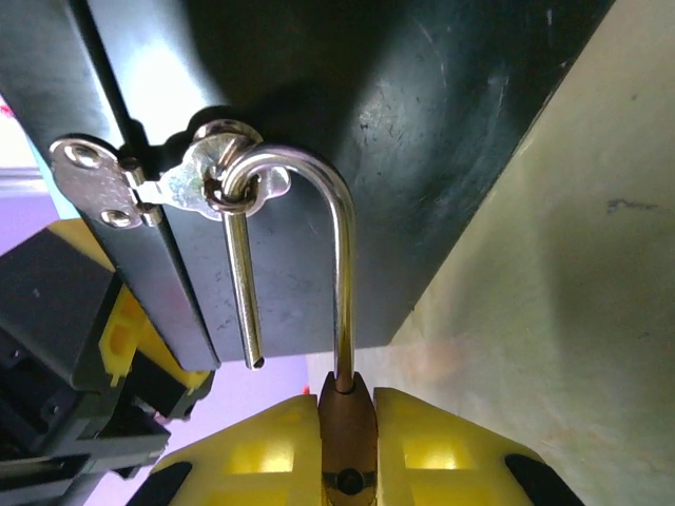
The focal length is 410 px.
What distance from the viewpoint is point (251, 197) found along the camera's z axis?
0.070m

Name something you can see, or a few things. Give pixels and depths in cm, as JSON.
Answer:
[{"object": "padlock", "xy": [347, 419], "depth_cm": 8.1}, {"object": "metal hasp", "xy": [179, 185], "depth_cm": 7.1}, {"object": "dark tin", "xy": [401, 128], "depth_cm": 7.2}]

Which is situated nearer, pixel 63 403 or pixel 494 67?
pixel 494 67

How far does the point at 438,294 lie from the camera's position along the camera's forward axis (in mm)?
125

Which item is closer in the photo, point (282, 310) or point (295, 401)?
point (295, 401)

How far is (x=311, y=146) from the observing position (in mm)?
72

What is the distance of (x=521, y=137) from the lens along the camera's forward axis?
0.080m

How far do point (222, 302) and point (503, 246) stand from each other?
0.077 metres

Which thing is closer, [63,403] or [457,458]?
[457,458]

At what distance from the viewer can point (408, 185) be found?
0.087 metres

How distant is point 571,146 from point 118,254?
94 millimetres

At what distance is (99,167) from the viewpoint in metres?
0.066

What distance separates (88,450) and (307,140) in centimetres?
13.1

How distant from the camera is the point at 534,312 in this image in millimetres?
80

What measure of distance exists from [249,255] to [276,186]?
0.050 feet

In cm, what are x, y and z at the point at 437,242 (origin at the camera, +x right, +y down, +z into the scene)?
(2.6, -0.3, 11.0)

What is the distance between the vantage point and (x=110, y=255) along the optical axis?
9.3cm

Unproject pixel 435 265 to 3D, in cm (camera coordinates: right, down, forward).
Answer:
(2.8, 0.3, 12.0)
